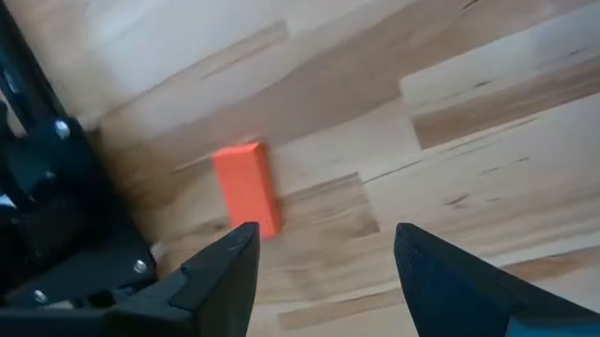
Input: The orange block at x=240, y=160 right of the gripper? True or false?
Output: false
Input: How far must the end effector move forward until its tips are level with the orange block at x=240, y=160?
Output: 12.2 centimeters
